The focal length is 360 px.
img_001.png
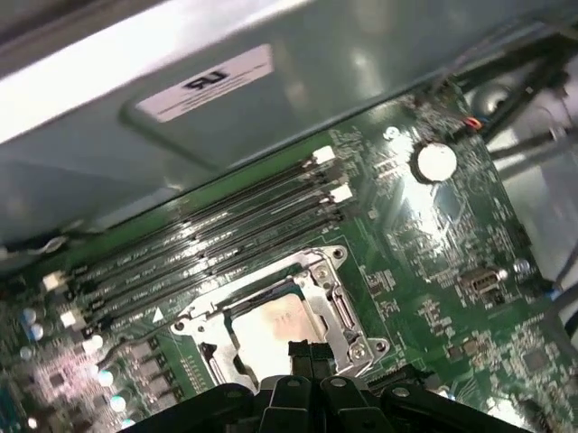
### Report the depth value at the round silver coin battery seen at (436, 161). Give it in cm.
18.6cm or so.

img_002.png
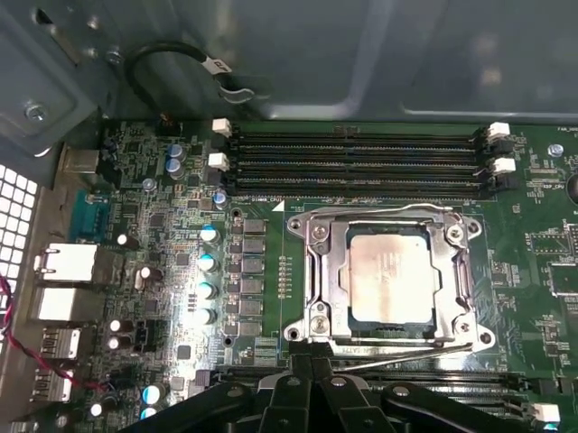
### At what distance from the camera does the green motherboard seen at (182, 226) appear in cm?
It's 19.5cm away.

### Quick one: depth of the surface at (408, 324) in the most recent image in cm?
17.5cm, roughly.

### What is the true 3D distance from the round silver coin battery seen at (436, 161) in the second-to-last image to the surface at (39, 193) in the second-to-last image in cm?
Approximately 17.3cm.

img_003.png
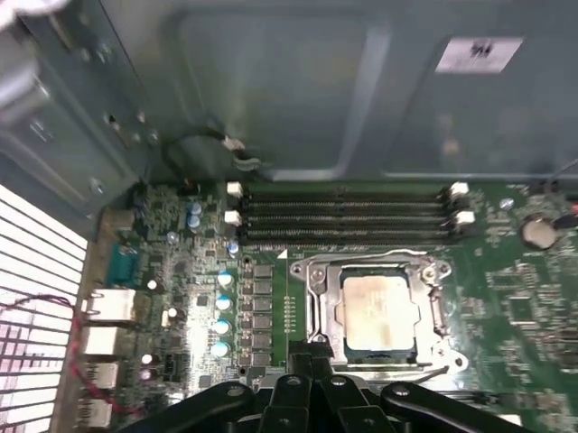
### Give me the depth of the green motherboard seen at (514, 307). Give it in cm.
I'd estimate 22.3cm.

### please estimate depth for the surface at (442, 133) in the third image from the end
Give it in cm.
Estimated at 19.1cm.

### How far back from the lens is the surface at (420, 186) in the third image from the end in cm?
Around 19.2cm.

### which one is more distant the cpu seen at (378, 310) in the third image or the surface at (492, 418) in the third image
That would be the cpu seen at (378, 310) in the third image.

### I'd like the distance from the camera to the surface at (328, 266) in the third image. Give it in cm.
I'd say 22.9cm.

